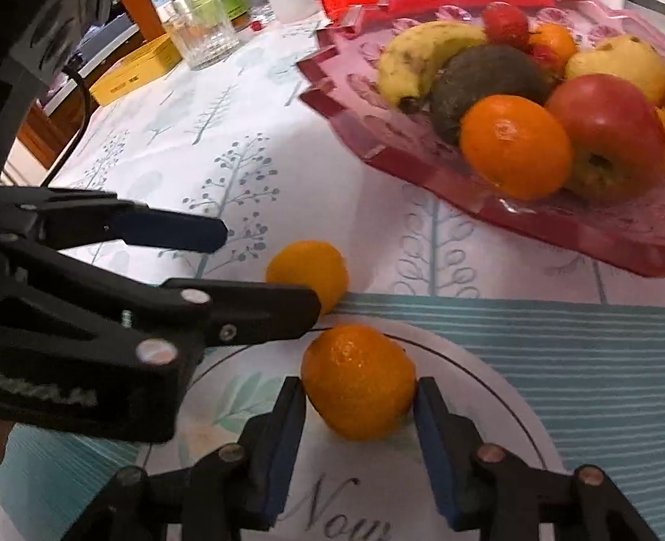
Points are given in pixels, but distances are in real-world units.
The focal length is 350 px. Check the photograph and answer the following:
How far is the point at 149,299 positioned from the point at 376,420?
74mm

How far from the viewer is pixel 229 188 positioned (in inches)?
8.82

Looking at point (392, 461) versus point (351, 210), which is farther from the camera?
point (351, 210)

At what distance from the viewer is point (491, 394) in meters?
0.12

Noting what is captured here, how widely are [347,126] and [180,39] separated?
403mm

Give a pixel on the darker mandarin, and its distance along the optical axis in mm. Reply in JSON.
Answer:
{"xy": [358, 381], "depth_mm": 101}

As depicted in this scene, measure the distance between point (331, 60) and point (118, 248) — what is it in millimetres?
200

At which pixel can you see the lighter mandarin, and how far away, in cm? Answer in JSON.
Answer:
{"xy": [309, 273], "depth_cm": 13.9}

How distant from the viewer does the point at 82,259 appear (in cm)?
24.7

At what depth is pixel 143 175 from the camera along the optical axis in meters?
0.28

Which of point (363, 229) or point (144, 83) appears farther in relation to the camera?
point (144, 83)

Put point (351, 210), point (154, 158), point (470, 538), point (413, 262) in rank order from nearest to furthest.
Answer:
point (470, 538), point (413, 262), point (351, 210), point (154, 158)

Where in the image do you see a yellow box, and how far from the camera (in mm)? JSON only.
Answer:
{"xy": [140, 66], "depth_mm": 422}

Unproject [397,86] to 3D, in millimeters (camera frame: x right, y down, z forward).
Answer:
(29, -87, 147)

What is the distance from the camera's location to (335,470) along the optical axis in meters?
0.12

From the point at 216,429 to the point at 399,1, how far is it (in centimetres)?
28.7

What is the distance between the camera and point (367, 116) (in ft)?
0.45

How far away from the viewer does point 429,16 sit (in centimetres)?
20.0

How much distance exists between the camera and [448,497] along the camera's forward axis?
66 mm

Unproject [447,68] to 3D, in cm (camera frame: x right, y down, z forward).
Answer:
(5.5, -10.3, 14.9)
